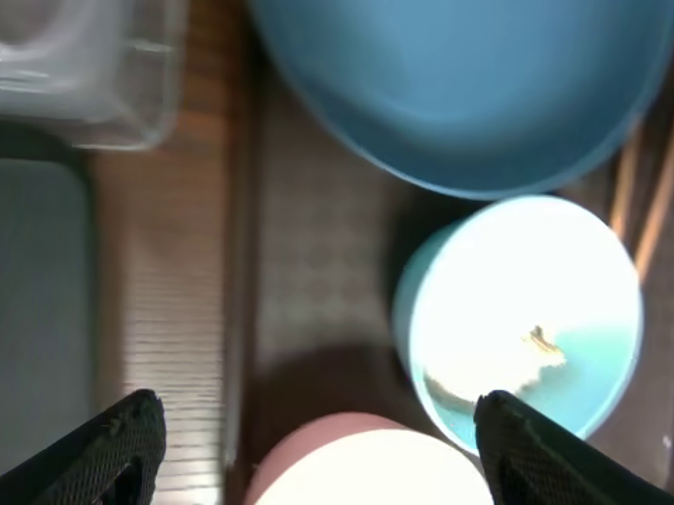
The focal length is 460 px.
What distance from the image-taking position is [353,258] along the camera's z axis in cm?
22.7

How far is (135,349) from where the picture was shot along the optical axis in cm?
20.0

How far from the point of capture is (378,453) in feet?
0.62

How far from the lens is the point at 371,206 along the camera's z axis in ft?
0.75

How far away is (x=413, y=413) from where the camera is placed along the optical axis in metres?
0.24

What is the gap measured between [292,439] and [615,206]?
8.78 inches

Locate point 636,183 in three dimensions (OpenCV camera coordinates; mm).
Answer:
(179, -42, 278)

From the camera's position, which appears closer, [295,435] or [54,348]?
[54,348]

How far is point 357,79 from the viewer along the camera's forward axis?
0.22m

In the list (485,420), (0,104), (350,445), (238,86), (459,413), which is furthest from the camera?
(459,413)

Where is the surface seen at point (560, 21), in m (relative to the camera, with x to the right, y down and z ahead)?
(0.117, -0.121, 0.241)

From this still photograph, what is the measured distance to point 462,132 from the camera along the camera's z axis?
23.5 centimetres

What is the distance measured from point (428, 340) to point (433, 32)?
0.15 meters

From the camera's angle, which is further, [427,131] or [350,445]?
[427,131]

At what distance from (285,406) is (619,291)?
0.560 feet

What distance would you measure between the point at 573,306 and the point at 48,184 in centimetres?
25.6

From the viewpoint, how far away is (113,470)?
0.08 metres
